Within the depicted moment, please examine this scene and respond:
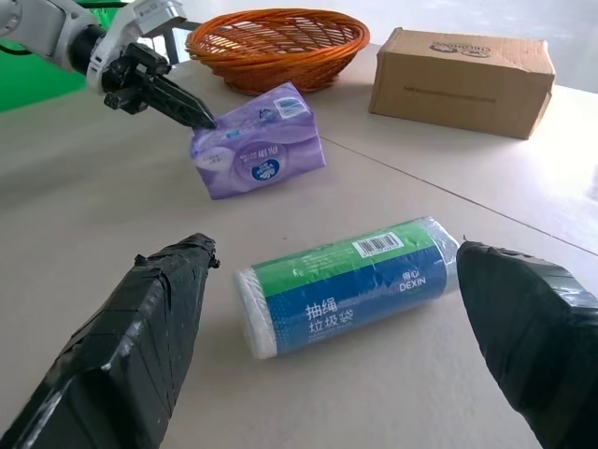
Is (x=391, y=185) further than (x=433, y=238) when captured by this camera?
Yes

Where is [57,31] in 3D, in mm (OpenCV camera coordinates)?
(-219, -179, 337)

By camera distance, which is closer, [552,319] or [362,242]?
[552,319]

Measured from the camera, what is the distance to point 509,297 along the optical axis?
7.5cm

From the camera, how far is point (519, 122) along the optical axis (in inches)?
16.96

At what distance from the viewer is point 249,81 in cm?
50.4

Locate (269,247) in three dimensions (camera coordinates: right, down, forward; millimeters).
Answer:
(-20, 19, 309)

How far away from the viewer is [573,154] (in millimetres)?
414

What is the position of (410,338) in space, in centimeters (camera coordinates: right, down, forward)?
(7.7, 7.5, 24.0)

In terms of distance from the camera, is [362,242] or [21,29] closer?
[362,242]

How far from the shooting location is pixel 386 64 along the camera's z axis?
450 mm

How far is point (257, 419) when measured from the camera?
20.4 centimetres

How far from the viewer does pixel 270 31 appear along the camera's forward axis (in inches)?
26.03

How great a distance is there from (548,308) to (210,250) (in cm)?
7.6

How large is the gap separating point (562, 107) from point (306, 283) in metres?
0.513

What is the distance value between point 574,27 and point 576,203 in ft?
1.785

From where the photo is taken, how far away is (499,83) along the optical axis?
0.416 metres

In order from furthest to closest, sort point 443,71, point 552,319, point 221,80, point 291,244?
point 221,80
point 443,71
point 291,244
point 552,319

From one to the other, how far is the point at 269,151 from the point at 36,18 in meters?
0.242

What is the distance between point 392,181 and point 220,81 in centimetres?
36.2

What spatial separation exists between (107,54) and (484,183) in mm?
382

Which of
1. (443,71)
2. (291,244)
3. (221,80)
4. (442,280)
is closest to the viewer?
(442,280)

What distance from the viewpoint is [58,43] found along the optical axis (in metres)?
0.341
